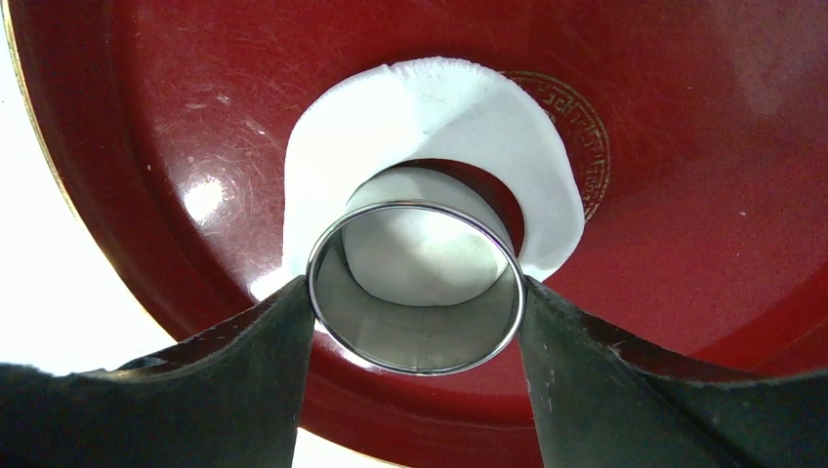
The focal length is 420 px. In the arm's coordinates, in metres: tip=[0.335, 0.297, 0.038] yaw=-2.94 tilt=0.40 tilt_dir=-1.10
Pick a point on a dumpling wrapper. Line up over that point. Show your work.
Dumpling wrapper: pixel (420, 255)
Where the gripper would land: (419, 265)
Offset right in the image ≈ 0.000 m
Offset up in the image ≈ 0.004 m
Image right, in the arm's axes = (cos(yaw), sin(yaw)) = (cos(-2.94), sin(-2.94)) = (-0.980, -0.200)
Image up, in the arm's axes = (-sin(yaw), cos(yaw)) = (0.200, -0.980)
Move = offset right · image right + offset up · image up = 0.000 · (-0.980, -0.200) + 0.004 · (0.200, -0.980) = (0.001, -0.004) m
New position = tip + move = (0.335, 0.297) + (0.001, -0.004) = (0.336, 0.293) m
Distance to move = √(0.001² + (-0.004)²) = 0.004 m
Lined up to begin with (within 0.02 m)? 0.004 < 0.02, so yes
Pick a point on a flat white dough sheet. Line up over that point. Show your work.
Flat white dough sheet: pixel (430, 107)
Where the gripper would land: (419, 265)
Offset right in the image ≈ 0.003 m
Offset up in the image ≈ 0.058 m
Image right, in the arm's axes = (cos(yaw), sin(yaw)) = (cos(-2.94), sin(-2.94)) = (-0.980, -0.200)
Image up, in the arm's axes = (-sin(yaw), cos(yaw)) = (0.200, -0.980)
Move = offset right · image right + offset up · image up = 0.003 · (-0.980, -0.200) + 0.058 · (0.200, -0.980) = (0.009, -0.057) m
New position = tip + move = (0.335, 0.297) + (0.009, -0.057) = (0.344, 0.240) m
Distance to move = √(0.009² + (-0.057)²) = 0.058 m
Lined up to begin with (within 0.02 m)? 0.058 ≥ 0.02, so no
